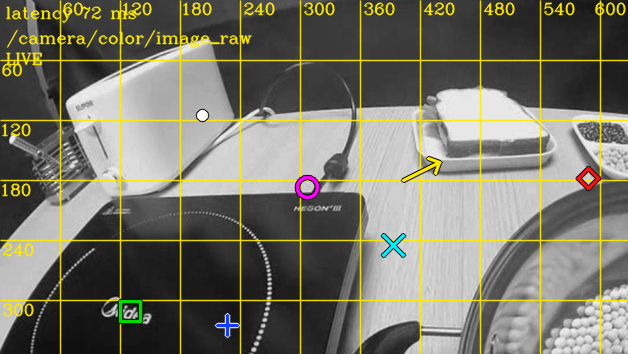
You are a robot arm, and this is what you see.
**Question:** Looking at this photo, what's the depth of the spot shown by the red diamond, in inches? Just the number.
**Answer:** 10

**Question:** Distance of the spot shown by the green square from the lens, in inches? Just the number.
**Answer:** 7

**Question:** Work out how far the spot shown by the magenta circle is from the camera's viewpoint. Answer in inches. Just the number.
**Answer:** 14

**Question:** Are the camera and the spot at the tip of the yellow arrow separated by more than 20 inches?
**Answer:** nope

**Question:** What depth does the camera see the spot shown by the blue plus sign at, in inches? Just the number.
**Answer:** 6

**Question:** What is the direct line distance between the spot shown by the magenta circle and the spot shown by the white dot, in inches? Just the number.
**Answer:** 9

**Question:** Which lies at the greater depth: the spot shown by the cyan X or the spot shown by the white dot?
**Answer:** spot shown by the white dot

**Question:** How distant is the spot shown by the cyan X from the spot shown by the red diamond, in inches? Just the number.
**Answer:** 8

